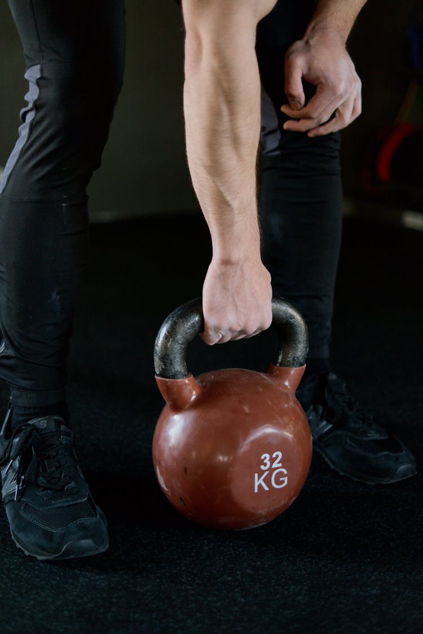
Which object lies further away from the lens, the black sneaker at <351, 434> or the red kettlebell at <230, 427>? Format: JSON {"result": "black sneaker"}
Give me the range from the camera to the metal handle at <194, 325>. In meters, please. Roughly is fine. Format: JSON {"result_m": 1.3}
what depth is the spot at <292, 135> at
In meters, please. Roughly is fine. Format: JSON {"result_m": 1.5}
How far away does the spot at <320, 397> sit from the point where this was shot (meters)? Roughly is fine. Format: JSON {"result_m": 1.5}
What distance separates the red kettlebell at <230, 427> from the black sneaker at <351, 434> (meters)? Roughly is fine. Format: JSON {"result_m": 0.3}
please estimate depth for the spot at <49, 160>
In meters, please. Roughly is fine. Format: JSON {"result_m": 1.3}
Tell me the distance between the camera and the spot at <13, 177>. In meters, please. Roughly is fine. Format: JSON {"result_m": 1.4}
